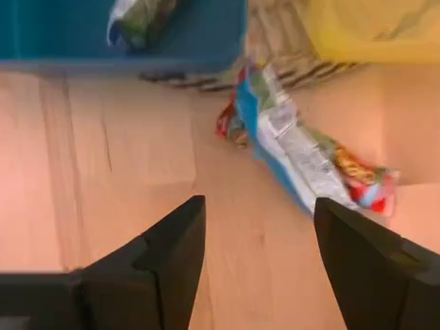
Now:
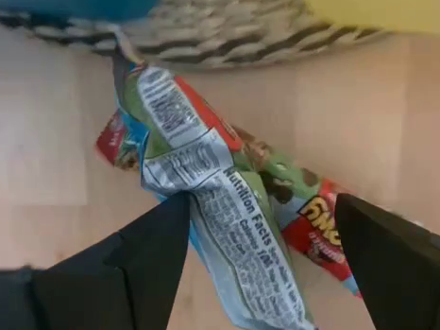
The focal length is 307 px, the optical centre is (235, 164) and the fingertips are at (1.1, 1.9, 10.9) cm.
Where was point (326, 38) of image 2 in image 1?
[330, 70]
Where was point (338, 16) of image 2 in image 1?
[336, 57]
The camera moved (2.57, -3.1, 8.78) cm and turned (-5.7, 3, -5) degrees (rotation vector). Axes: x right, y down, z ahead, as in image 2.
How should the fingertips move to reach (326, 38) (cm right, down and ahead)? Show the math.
In image 1: (330, 70)
Lens distortion: small
With the camera's turn undone = (330, 70) rotated by (5.7, -3, 5) degrees = (325, 46)
Shift in y = 46 - 38 = 8 px, too small to triangulate
Depth by eye ≈ 11.9 cm
Right of the camera = (x - centre x) * depth / focal length = (326 - 235) * 11.9 / 307 = 3.5 cm
Down from the camera = (y - centre y) * depth / focal length = (38 - 164) * 11.9 / 307 = -4.9 cm
Offset = (right, down, depth) - fingertips = (3.5, -4.9, 11.9) - (1.1, 1.9, 10.9) = (2.4, -6.8, 1.0) cm
Between the fingers? no
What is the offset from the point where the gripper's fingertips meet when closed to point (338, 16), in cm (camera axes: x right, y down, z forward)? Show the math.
In image 1: (336, 57)
Lens distortion: small, but the parallax is too slight for a reliable depth
Depth by eye ≈ 11.8 cm
Right of the camera = (x - centre x) * depth / focal length = (338 - 235) * 11.8 / 307 = 4.0 cm
Down from the camera = (y - centre y) * depth / focal length = (16 - 164) * 11.8 / 307 = -5.7 cm
Offset = (right, down, depth) - fingertips = (4.0, -5.7, 11.8) - (1.1, 1.9, 10.9) = (2.9, -7.6, 0.9) cm
Between the fingers? no
